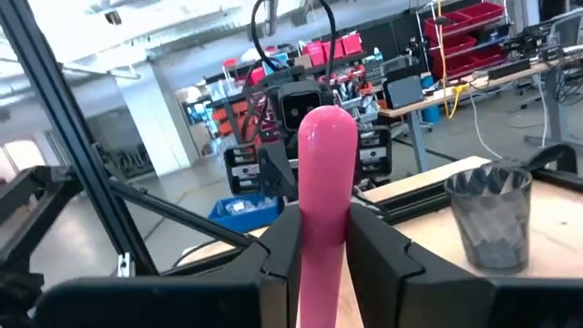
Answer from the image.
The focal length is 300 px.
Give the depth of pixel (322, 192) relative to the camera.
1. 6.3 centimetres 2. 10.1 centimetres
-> 2
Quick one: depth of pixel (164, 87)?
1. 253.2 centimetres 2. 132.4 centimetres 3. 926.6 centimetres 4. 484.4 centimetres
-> 4
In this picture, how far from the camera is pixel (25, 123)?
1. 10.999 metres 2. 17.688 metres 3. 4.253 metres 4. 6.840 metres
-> 3
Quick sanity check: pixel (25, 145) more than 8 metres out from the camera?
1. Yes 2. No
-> 2
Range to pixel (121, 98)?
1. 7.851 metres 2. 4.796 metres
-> 2
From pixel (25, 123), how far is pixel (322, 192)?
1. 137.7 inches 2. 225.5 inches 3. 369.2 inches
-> 2
